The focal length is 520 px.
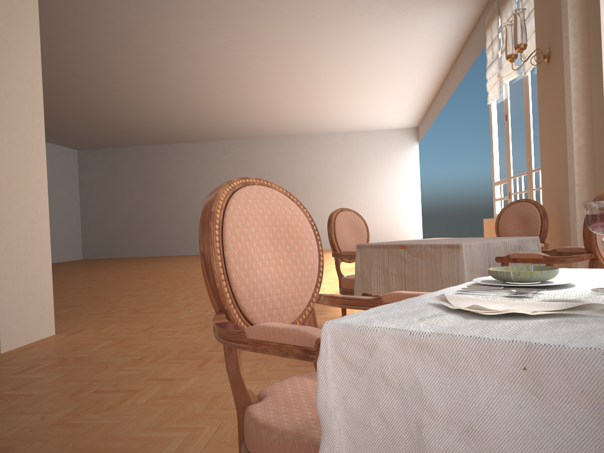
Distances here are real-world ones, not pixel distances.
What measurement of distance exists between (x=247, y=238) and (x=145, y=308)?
4825 millimetres

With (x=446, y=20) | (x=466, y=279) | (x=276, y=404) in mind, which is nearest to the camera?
(x=276, y=404)

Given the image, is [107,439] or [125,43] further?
[125,43]

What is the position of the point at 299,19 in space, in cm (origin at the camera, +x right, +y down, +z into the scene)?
(-4, -329, 804)

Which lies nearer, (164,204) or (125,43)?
(125,43)

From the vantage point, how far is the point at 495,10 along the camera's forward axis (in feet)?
22.4

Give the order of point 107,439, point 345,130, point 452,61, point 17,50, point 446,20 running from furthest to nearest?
point 345,130 > point 452,61 > point 446,20 > point 17,50 > point 107,439

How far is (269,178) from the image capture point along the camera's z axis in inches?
721

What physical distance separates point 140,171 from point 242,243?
18686 millimetres

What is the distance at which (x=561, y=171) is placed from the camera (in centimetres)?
363

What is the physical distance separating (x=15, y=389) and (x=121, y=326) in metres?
1.80

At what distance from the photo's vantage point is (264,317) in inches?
48.2

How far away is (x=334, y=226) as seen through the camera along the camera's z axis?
12.5ft

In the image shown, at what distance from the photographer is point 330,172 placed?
1806 cm

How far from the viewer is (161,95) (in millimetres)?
12083

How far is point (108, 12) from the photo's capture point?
7475 mm

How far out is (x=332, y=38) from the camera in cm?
894

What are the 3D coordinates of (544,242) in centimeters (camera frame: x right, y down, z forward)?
(167, 7, 361)

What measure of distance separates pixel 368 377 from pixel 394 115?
1559 cm

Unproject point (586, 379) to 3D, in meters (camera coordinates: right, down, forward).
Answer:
(0.25, 0.13, 0.47)

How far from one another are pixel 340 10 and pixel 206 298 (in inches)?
184

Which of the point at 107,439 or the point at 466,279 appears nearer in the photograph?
the point at 107,439

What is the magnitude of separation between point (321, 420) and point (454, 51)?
34.0ft
